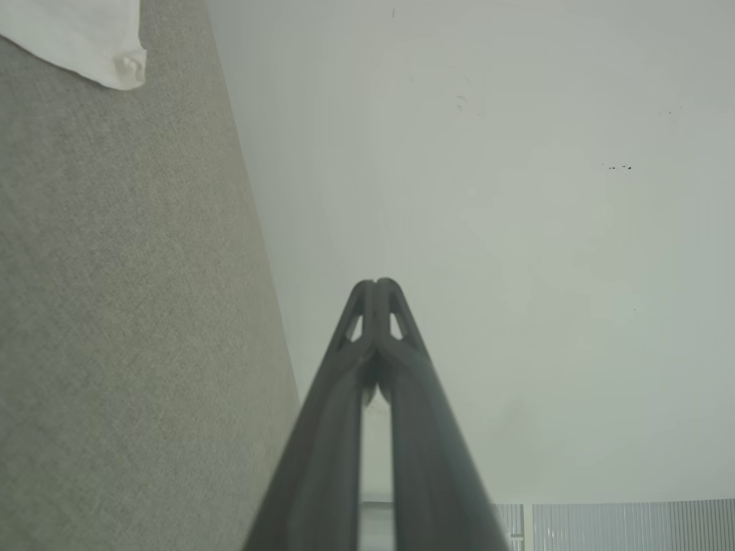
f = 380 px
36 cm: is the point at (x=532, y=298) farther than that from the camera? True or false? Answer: True.
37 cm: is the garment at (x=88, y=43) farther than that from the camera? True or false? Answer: False.
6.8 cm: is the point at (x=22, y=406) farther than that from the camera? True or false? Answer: True.
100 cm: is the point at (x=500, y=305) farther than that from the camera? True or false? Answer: False.
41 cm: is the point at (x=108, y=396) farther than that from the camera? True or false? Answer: False.
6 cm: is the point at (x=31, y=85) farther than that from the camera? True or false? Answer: True.
